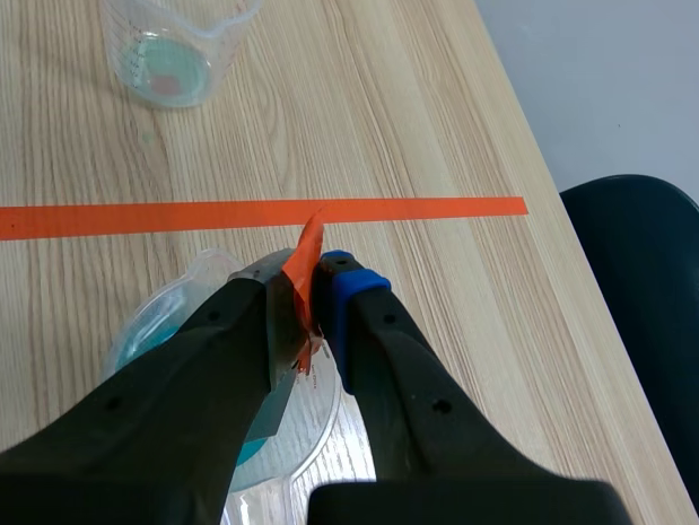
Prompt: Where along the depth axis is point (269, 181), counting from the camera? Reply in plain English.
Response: It's about 32.6 centimeters away.

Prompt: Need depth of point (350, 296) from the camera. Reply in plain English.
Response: Roughly 10.4 centimeters.

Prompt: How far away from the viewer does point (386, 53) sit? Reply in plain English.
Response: Approximately 43.9 centimeters.

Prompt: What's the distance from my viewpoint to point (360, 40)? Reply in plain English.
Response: That's 42.8 centimeters.

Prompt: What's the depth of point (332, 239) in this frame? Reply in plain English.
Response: It's about 33.2 centimeters away.

